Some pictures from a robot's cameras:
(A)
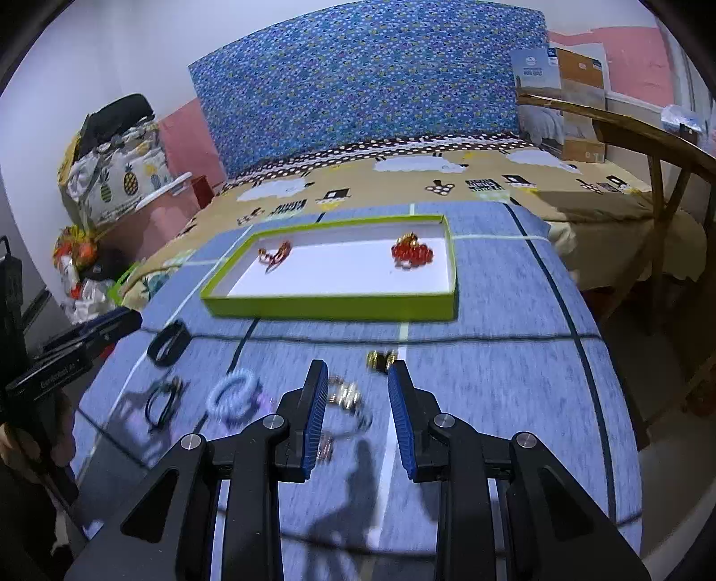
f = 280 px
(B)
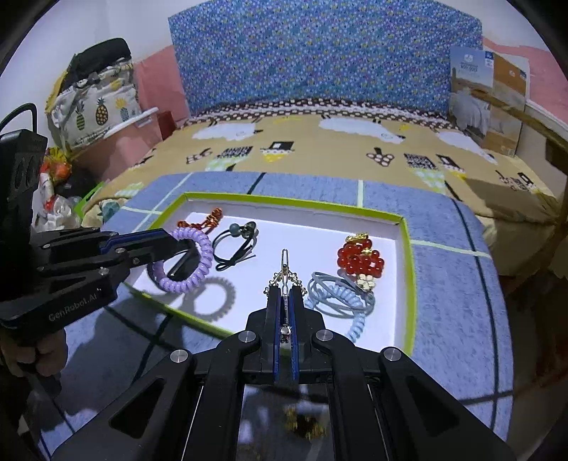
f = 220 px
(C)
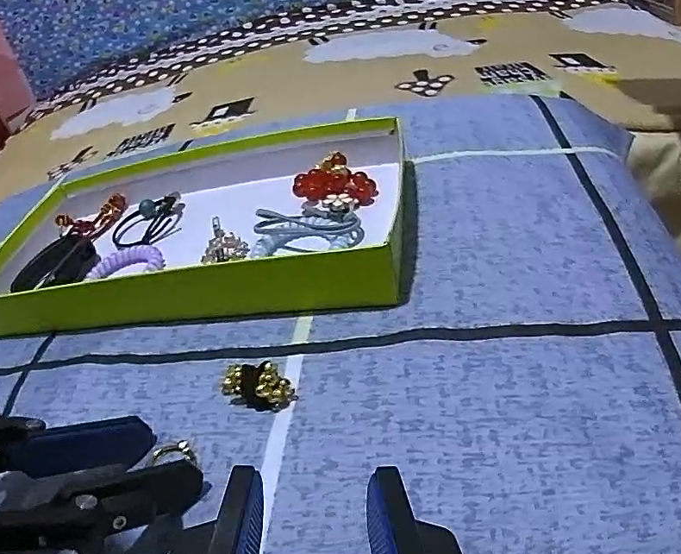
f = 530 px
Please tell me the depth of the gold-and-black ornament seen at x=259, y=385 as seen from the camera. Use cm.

About 20.2 centimeters.

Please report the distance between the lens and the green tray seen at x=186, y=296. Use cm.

It's 24.9 centimeters away.

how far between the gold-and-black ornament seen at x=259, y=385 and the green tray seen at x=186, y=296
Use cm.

Looks like 7.1 centimeters.

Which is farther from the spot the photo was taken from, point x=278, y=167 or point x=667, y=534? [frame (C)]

That's point x=278, y=167.

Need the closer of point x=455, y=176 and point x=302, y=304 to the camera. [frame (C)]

Point x=302, y=304 is closer to the camera.

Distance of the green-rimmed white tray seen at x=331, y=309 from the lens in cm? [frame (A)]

Roughly 24.9 centimeters.

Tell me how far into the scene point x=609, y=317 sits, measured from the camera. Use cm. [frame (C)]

About 20.4 centimeters from the camera.

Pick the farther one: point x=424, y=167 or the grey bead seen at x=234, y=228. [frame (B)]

Point x=424, y=167, it's more distant.

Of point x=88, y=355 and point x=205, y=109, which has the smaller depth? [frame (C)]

Point x=88, y=355, by the look of it.

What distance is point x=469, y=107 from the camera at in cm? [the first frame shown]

Somewhere near 105.0 centimeters.

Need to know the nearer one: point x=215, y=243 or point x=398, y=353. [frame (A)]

That would be point x=398, y=353.

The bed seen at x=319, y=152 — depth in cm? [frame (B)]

Roughly 57.2 centimeters.

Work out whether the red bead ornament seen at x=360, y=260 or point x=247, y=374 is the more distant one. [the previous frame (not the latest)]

The red bead ornament seen at x=360, y=260 is more distant.

